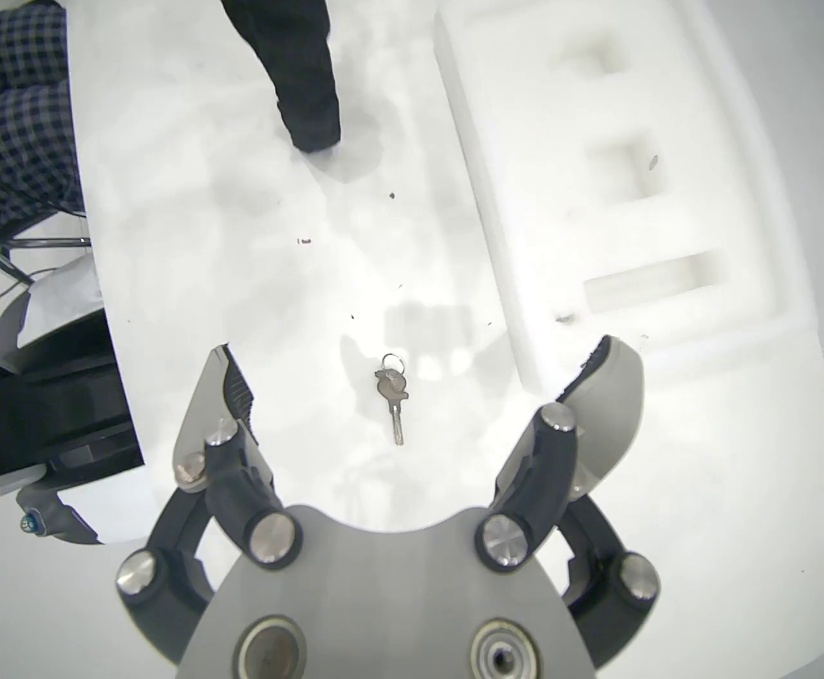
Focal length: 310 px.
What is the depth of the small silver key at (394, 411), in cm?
25.9
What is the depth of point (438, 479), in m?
0.251
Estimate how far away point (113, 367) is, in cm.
60.4
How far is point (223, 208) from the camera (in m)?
0.272
